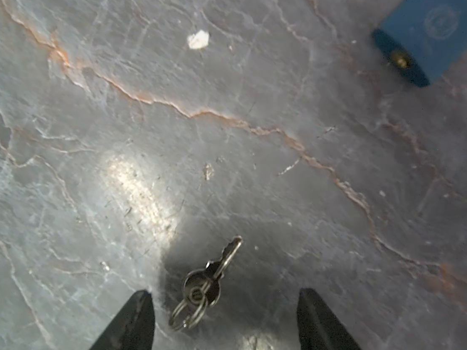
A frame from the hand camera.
Which half of the photo, right or left, would you crop off to get rid of the round stamped emblem?
Answer:
right
If you walked around to the far side and faced the camera, would the key located at (206, 286) be on your right or left relative to the round stamped emblem?
Answer:
right
